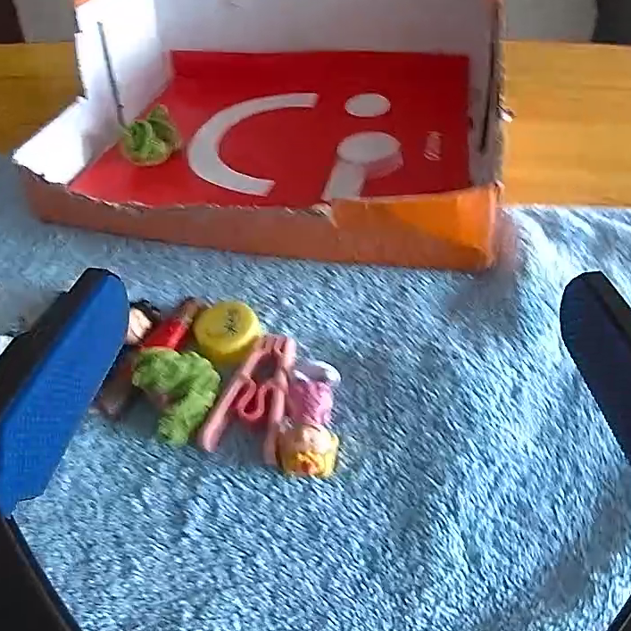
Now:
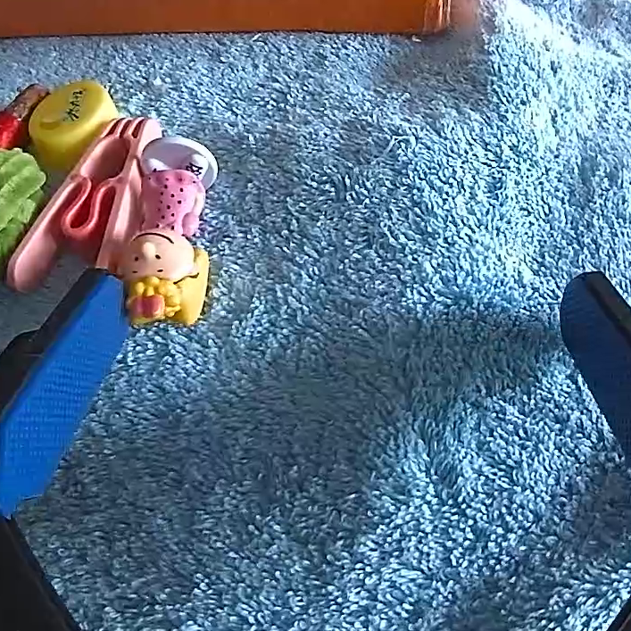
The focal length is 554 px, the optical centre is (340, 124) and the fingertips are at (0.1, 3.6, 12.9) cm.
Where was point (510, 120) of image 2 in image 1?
[530, 347]
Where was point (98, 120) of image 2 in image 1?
[251, 336]
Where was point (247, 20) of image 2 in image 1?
[348, 256]
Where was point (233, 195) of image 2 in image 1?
[349, 392]
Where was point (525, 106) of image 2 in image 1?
[541, 336]
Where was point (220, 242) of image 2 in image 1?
[341, 423]
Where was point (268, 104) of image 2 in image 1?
[368, 327]
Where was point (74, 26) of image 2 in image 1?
[209, 242]
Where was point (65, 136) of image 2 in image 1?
[228, 345]
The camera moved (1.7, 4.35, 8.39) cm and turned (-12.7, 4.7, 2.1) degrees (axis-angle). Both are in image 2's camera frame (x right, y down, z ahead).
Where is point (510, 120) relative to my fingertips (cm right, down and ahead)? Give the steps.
Match in image 1: (530, 347)
Lens distortion: too large to triangulate
Depth ≈ 16.0 cm
Right of the camera ≈ 5.1 cm
Down from the camera ≈ -0.1 cm
Offset = (right, down, depth) - fingertips = (5.1, -0.1, 16.0) - (0.1, 3.6, 12.9) = (5.0, -3.7, 3.1) cm
Would the fingertips close on that exact spot? no
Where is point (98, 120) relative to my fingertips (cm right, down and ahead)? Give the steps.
Match in image 1: (251, 336)
Lens distortion: too large to triangulate
Depth ≈ 15.6 cm
Right of the camera ≈ -7.3 cm
Down from the camera ≈ -0.1 cm
Offset = (right, down, depth) - fingertips = (-7.3, -0.1, 15.6) - (0.1, 3.6, 12.9) = (-7.4, -3.7, 2.7) cm
Would the fingertips close on that exact spot? no
